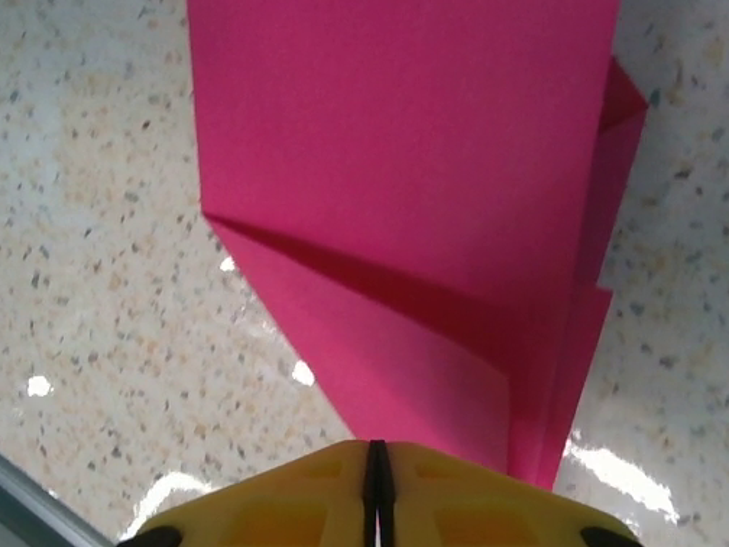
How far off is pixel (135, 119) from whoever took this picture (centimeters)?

14.7 cm, roughly.

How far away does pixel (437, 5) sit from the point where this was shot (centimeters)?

Approximately 10.1 cm.

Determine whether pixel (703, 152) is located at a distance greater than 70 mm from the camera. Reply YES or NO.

YES.

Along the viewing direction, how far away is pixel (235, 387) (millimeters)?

It's roughly 155 mm from the lens.

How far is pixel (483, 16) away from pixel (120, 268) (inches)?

Somewhere around 4.6 in.

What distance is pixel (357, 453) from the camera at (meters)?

Roughly 0.083 m from the viewpoint.

